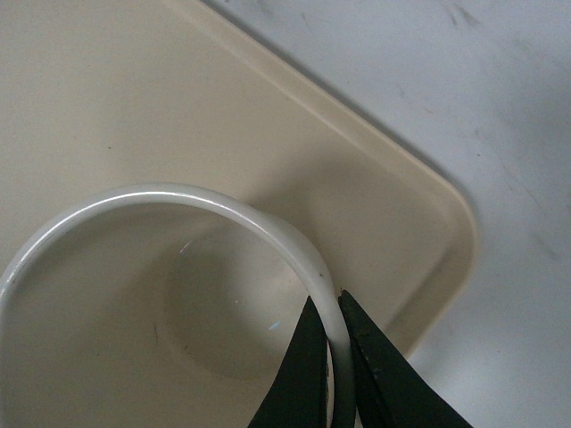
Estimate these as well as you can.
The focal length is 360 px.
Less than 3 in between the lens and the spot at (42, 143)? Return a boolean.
false
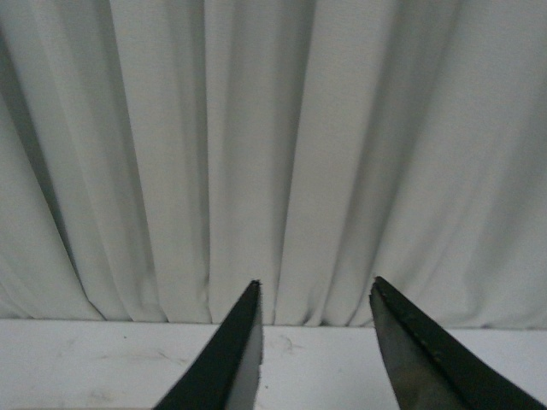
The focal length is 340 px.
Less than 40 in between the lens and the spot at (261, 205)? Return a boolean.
true
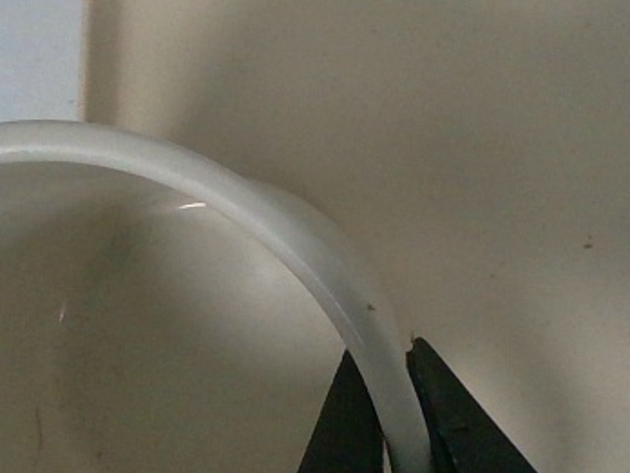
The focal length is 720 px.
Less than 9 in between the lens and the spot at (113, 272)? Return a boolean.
true
